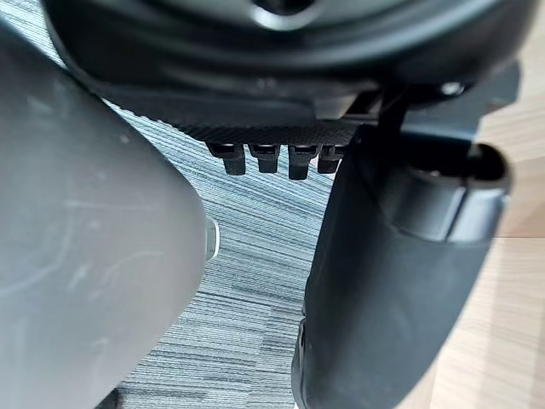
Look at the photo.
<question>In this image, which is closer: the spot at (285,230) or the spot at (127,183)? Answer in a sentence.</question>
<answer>Of the two, the spot at (285,230) and the spot at (127,183), the one nearest the camera is the spot at (127,183).</answer>
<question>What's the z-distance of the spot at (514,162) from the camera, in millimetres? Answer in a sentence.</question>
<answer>By my estimate, the spot at (514,162) is 326 mm from the camera.</answer>
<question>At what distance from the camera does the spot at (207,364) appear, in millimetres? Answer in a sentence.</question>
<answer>By my estimate, the spot at (207,364) is 521 mm from the camera.</answer>
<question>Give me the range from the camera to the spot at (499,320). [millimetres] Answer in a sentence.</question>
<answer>Measured from the camera, the spot at (499,320) is 564 mm away.</answer>
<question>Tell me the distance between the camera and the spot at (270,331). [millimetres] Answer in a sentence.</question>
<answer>The picture puts the spot at (270,331) at a depth of 578 mm.</answer>
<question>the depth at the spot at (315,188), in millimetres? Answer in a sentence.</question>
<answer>The camera's distance to the spot at (315,188) comes out to 643 mm.</answer>
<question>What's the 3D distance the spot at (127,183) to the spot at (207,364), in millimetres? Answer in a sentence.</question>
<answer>The spot at (127,183) and the spot at (207,364) sit about 562 mm from each other.</answer>
